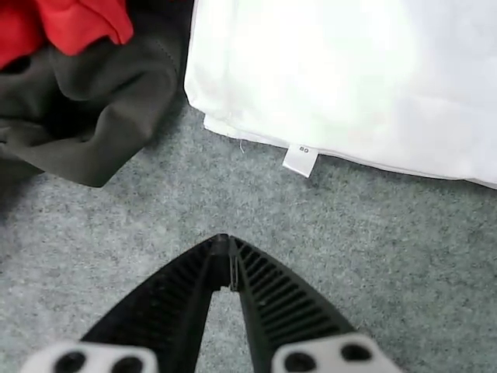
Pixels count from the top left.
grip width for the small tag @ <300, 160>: 1.6 cm
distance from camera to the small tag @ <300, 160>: 18.6 cm
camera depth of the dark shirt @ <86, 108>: 17.5 cm
